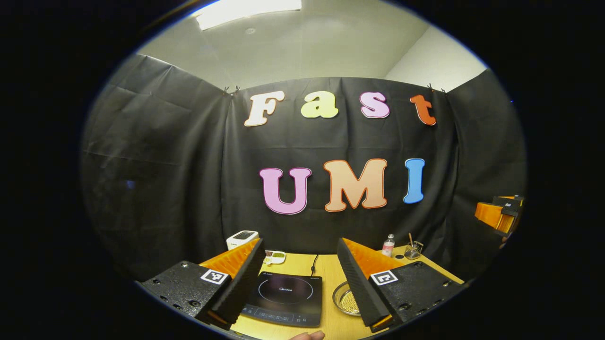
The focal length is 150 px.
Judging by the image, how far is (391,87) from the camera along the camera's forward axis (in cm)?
78.2

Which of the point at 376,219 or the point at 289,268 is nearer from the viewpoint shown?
the point at 289,268

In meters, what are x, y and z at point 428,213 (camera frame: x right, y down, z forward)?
(0.800, 0.294, 0.673)

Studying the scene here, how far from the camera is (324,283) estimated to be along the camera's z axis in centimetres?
49.8

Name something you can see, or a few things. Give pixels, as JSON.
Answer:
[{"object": "black induction cooktop", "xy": [286, 297]}, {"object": "wire holder", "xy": [412, 250]}, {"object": "pot", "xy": [346, 300]}]

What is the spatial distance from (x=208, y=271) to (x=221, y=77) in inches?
89.24

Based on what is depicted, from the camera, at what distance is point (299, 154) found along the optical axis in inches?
34.04

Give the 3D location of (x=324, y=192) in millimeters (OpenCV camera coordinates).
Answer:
(118, 125, 818)

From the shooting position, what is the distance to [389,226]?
2.405 ft

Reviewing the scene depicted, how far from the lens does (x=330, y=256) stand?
764mm

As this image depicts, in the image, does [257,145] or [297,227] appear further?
[257,145]

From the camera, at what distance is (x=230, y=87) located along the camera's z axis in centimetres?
114.2

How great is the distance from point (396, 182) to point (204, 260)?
130.2 cm

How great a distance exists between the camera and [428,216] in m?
0.673

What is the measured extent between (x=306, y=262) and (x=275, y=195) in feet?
1.570

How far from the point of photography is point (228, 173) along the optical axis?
944 mm

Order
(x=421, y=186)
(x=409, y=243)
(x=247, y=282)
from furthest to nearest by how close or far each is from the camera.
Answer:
(x=421, y=186) → (x=409, y=243) → (x=247, y=282)

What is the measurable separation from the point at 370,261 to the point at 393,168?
0.808 m
